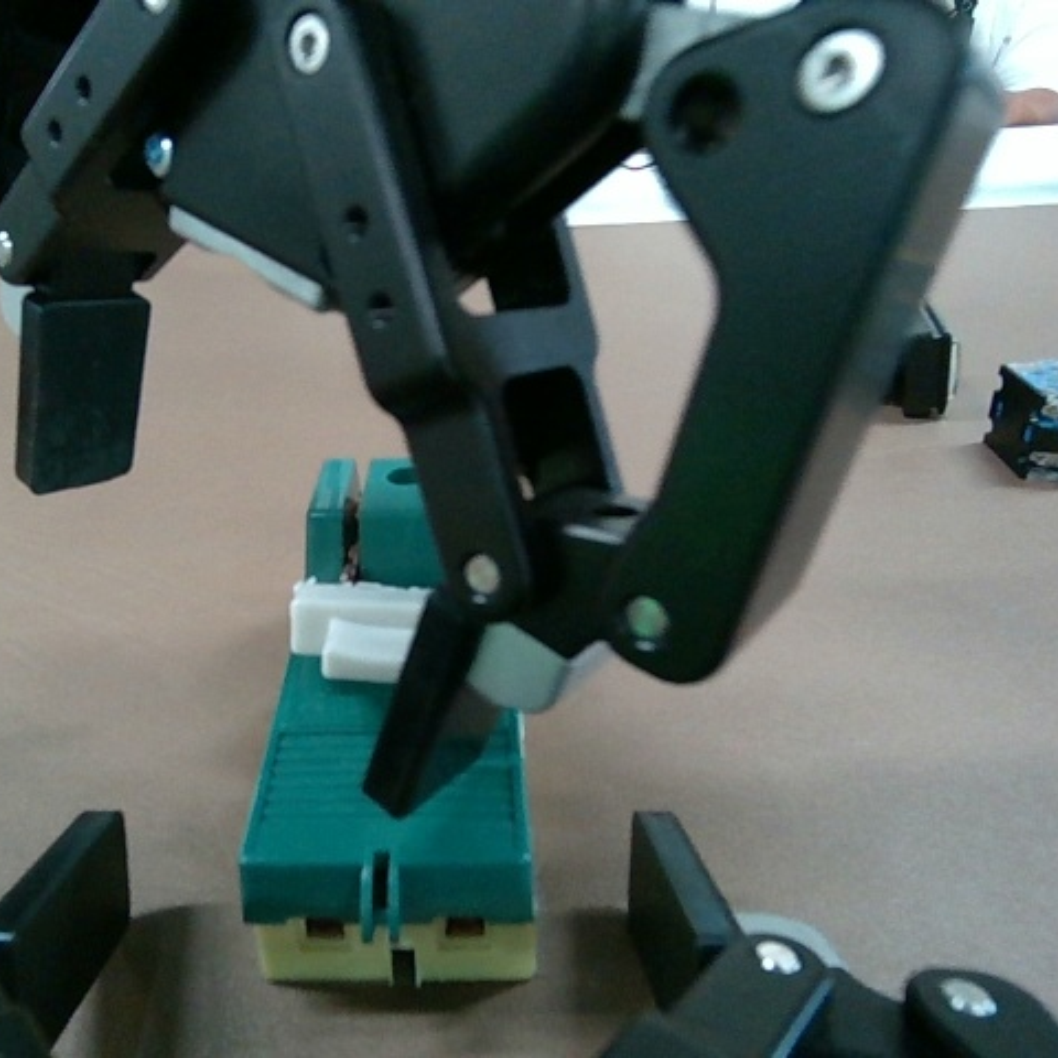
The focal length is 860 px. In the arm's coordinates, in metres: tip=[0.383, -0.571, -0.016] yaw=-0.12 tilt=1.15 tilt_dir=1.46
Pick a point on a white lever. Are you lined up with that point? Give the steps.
White lever: pixel (353, 624)
Going straight down, the gripper lands at: (378, 861)
Offset right in the picture ≈ -0.001 m
Offset up in the picture ≈ 0.006 m
Picture right, in the arm's axes = (cos(yaw), sin(yaw)) = (cos(-0.12), sin(-0.12)) = (0.993, -0.120)
Picture up, in the arm's axes = (-sin(yaw), cos(yaw)) = (0.120, 0.993)
Move = offset right × picture right + offset up × picture up = -0.001 × (0.993, -0.120) + 0.006 × (0.120, 0.993) = (0.000, 0.006) m
Target = tip + move = (0.383, -0.571) + (0.000, 0.006) = (0.383, -0.565) m
Length of the move = √(0.000² + 0.006²) = 0.006 m
Lined up (within 0.02 m)? 0.006 < 0.02, so yes
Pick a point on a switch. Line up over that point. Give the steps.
Switch: pixel (327, 799)
Going straight down, the gripper lands at: (378, 861)
Offset right in the picture ≈ -0.005 m
Offset up in the picture ≈ -0.019 m (measured in the arm's xy plane; from this camera angle, the point appears above the landing spot)
Picture right, in the arm's axes = (cos(yaw), sin(yaw)) = (cos(-0.12), sin(-0.12)) = (0.993, -0.120)
Picture up, in the arm's axes = (-sin(yaw), cos(yaw)) = (0.120, 0.993)
Move = offset right × picture right + offset up × picture up = -0.005 × (0.993, -0.120) + (-0.019) × (0.120, 0.993) = (-0.007, -0.018) m
Target = tip + move = (0.383, -0.571) + (-0.007, -0.018) = (0.376, -0.589) m
Length of the move = √((-0.007)² + (-0.018)²) = 0.019 m
Lined up before the move (within 0.02 m)? 0.019 < 0.02, so yes
